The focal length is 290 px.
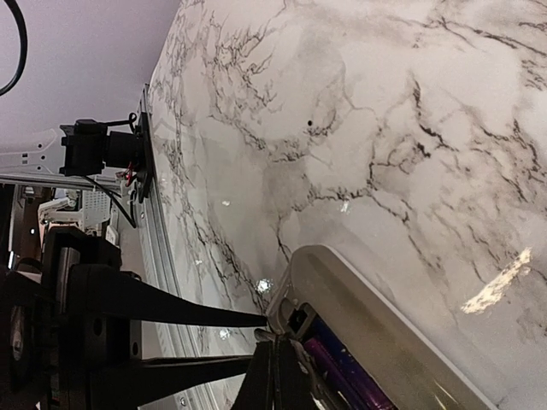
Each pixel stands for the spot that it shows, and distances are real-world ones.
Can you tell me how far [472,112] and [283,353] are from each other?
0.09 meters

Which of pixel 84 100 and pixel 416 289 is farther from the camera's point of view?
pixel 84 100

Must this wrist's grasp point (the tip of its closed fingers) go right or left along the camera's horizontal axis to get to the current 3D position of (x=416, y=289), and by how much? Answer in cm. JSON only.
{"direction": "right", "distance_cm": 4.8}

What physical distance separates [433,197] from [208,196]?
17.6cm

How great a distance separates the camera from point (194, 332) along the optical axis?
0.24 meters

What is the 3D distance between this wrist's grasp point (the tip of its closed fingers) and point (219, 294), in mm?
117

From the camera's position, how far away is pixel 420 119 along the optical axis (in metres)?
0.09

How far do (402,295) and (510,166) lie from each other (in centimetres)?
5.5

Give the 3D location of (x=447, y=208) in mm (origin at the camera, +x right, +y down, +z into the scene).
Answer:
(57, 2, 81)

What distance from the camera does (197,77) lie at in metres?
0.29

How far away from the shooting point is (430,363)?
0.07m

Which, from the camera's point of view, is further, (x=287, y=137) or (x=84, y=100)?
(x=84, y=100)

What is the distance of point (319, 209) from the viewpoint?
12.9cm

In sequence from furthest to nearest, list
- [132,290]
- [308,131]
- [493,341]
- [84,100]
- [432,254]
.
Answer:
[84,100] → [308,131] → [132,290] → [432,254] → [493,341]

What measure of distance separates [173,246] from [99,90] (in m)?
0.47

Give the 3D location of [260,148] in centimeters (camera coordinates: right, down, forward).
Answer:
(-0.4, -3.3, 17.3)

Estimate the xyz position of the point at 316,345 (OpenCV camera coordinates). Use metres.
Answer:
(0.017, 0.048, 0.090)

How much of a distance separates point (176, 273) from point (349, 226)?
222 millimetres

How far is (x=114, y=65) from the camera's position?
0.52 m

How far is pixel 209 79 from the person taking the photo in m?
0.25

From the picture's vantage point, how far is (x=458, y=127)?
3.08 inches

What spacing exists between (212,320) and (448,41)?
14.3 cm

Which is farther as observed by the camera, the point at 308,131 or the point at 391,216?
the point at 308,131

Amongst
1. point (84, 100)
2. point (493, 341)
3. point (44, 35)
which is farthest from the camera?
point (84, 100)

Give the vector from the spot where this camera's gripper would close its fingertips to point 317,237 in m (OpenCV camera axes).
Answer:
(0.020, -0.036, 0.035)

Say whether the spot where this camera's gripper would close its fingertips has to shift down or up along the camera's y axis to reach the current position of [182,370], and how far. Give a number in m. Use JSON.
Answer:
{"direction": "down", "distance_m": 0.017}

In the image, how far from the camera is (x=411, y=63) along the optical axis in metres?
0.09
